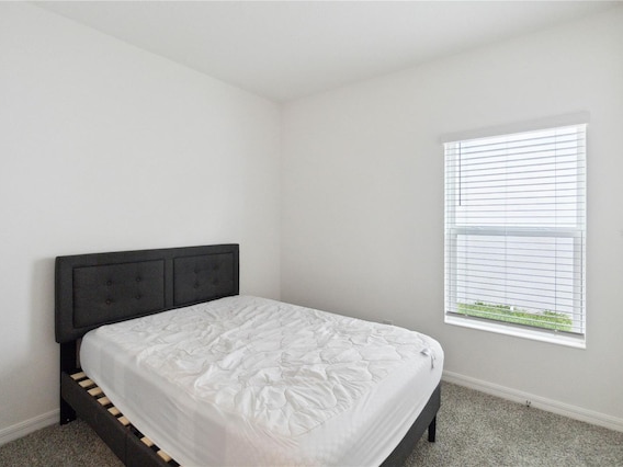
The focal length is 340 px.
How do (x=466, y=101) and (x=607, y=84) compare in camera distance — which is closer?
(x=607, y=84)

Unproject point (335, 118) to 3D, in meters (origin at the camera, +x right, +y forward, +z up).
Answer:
(0.23, 3.27, 1.10)

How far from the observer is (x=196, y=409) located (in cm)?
132

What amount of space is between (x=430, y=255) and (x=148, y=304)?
2196 mm

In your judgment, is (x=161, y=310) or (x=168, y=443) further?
(x=161, y=310)

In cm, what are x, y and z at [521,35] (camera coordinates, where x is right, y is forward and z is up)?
(143, 234, 135)

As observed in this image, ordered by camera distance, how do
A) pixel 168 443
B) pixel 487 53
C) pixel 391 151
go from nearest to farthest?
pixel 168 443, pixel 487 53, pixel 391 151

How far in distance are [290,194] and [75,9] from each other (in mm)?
2204

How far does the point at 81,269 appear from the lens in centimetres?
213

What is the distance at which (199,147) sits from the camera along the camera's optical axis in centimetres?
293

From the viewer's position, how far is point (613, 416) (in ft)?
6.92

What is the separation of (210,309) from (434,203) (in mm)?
1955

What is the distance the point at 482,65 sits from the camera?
2.50m

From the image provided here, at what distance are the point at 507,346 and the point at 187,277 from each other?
2.46m

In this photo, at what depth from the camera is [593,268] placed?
2.15 meters

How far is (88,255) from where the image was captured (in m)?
2.18

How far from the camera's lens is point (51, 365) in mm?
2134

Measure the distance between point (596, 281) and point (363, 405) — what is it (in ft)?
6.00

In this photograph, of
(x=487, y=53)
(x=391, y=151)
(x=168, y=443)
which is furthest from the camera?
(x=391, y=151)

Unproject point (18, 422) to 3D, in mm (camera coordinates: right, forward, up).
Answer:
(-1734, 1997, -1118)

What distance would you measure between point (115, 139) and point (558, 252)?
124 inches

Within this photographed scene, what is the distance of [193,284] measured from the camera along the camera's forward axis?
279 cm

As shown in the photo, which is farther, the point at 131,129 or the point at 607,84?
the point at 131,129
